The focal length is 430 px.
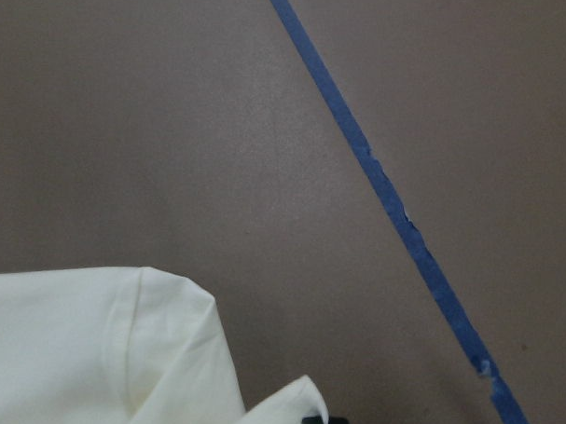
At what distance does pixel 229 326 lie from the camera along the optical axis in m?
0.210

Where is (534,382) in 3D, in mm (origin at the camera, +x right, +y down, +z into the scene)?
(116, 79, 197)

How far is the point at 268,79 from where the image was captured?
255 millimetres

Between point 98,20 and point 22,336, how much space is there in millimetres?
193

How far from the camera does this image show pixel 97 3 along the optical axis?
0.915ft

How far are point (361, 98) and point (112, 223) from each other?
0.155m

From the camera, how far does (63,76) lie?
0.856 ft

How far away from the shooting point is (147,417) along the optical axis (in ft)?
0.598

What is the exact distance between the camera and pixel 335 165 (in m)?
0.236

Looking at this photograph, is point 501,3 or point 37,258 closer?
point 37,258

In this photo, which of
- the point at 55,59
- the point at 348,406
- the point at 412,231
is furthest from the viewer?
the point at 55,59

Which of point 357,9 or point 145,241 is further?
point 357,9

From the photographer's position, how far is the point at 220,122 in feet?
0.811

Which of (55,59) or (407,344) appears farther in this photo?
(55,59)

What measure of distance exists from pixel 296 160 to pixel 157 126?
0.083 metres

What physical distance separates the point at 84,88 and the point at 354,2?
17.5 centimetres

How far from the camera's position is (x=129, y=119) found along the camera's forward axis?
0.250m

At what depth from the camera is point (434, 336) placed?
205 millimetres

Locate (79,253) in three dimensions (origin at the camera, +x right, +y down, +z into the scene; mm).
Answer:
(-105, 21, 225)

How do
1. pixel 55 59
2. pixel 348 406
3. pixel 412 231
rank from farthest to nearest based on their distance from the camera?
pixel 55 59, pixel 412 231, pixel 348 406

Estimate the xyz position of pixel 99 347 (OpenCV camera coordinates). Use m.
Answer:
(-0.088, 0.065, 0.209)

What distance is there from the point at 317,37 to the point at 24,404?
0.251 meters

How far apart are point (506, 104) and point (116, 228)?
22.8 centimetres
